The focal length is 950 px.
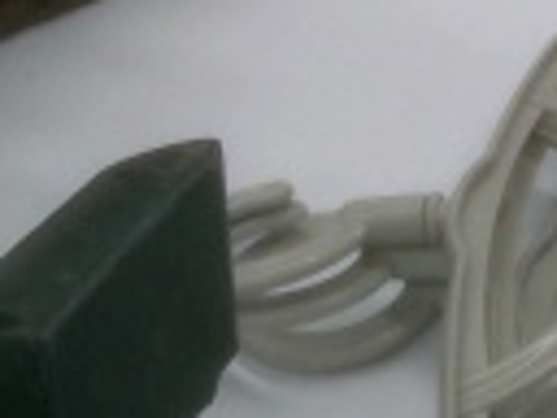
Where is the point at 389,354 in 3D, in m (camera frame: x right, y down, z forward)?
(0.030, 0.039, 0.257)

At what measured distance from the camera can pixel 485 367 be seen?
213 millimetres

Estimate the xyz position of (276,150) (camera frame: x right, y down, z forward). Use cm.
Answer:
(0.1, -2.1, 34.1)

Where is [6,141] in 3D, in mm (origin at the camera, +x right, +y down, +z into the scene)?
(-95, -26, 373)

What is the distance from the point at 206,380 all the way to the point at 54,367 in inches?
1.10

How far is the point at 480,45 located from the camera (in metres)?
0.374

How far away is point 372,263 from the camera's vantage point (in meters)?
0.253

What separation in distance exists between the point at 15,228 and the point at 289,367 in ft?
0.386

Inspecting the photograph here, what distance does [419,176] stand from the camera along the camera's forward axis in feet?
1.032

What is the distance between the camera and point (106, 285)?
79mm

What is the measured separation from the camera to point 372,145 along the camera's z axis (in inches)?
13.15

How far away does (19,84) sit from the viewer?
404 mm

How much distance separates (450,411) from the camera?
20.6cm

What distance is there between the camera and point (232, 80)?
15.04 inches
